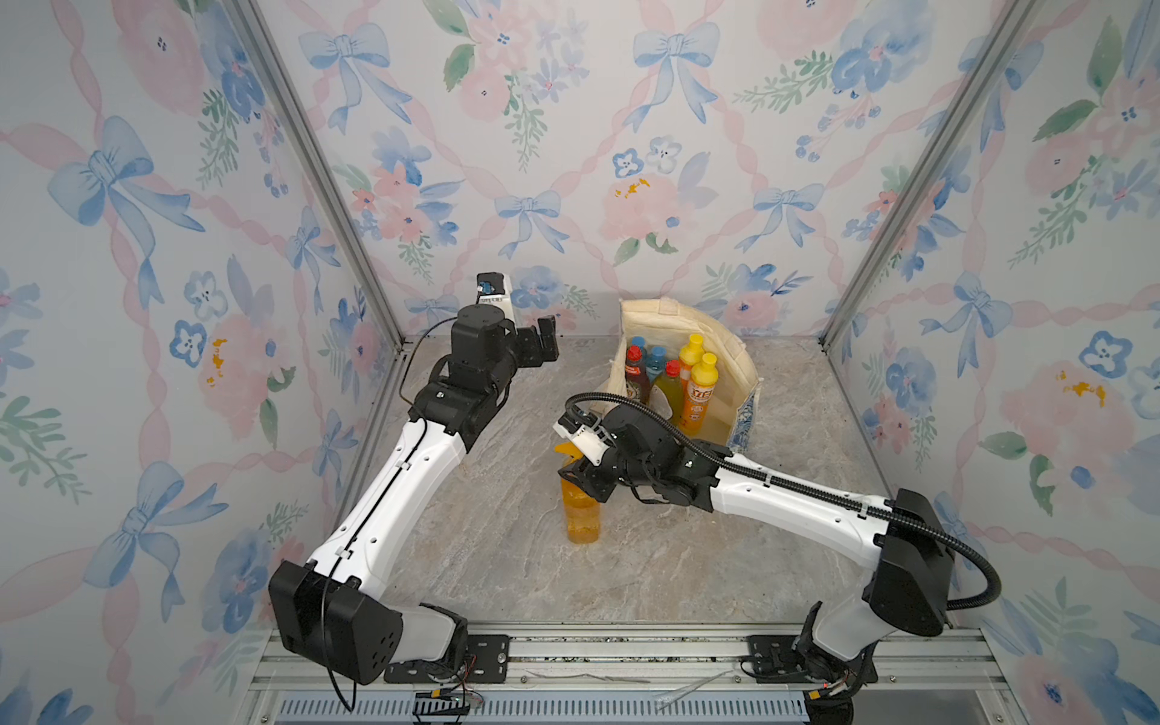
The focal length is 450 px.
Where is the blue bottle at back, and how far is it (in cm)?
(654, 362), 100.7 cm
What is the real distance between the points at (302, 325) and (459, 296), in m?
0.388
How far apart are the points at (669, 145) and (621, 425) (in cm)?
62.0
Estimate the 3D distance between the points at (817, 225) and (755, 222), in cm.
14.2
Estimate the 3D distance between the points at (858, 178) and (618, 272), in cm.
53.6
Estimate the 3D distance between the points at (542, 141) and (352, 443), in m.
0.787
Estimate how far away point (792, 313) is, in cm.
121.7
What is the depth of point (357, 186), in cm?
93.9
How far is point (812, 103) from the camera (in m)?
0.827
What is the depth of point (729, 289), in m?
1.157
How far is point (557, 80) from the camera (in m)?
0.806
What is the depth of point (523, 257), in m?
1.076
